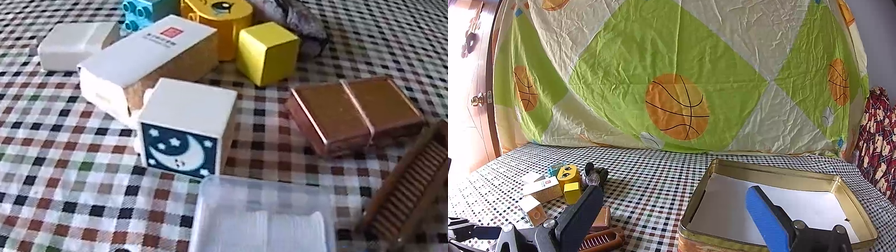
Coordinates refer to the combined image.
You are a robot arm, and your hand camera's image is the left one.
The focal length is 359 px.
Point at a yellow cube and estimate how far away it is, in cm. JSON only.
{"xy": [269, 50], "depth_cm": 19.9}
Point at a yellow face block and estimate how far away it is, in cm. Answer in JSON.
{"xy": [216, 8], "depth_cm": 21.4}
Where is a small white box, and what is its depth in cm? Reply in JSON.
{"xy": [74, 45], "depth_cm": 19.9}
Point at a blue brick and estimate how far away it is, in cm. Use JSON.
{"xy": [145, 3], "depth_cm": 22.2}
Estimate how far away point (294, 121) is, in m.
0.20
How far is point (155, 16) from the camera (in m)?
0.23
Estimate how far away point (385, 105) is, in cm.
19.2
